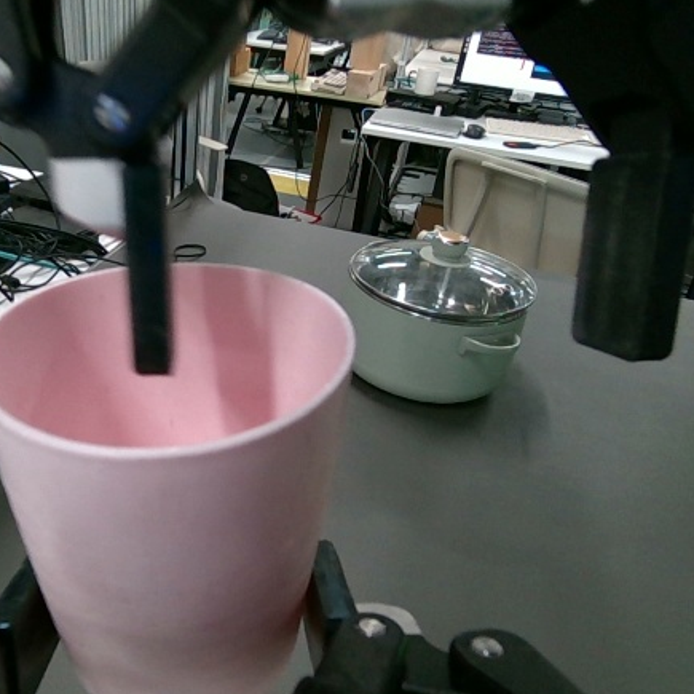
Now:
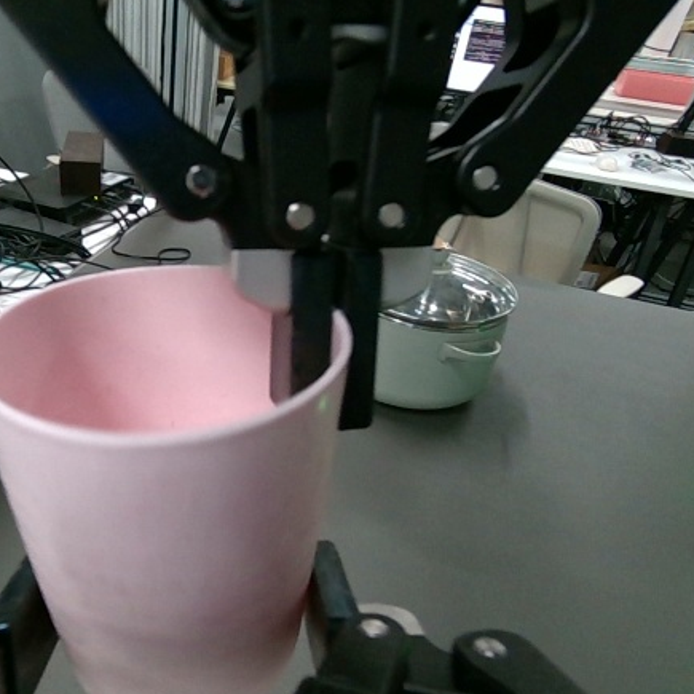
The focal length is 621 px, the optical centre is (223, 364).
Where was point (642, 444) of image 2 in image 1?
[664, 437]
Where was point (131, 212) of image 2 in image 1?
hidden
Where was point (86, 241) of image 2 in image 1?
[103, 239]
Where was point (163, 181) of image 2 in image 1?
moved
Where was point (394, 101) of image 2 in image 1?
moved
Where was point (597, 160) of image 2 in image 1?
hidden
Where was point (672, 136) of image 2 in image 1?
hidden
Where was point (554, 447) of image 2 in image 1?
[574, 440]
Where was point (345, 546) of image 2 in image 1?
[366, 539]
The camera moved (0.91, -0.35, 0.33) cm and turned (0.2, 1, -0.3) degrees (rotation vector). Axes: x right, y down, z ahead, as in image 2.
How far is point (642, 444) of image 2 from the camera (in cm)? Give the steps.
Match in image 1: (664, 437)
Lens distortion: small
Without the rotation = (664, 437) rotated by (-0.2, -1, 0.3) degrees = (648, 441)
Parallax in x = 648 - 642 = 6 px, too small to triangulate
Estimated depth ≈ 79.7 cm
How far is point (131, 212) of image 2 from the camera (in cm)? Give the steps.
Match in image 1: hidden, so can't triangulate
Estimated depth ≈ 127.7 cm
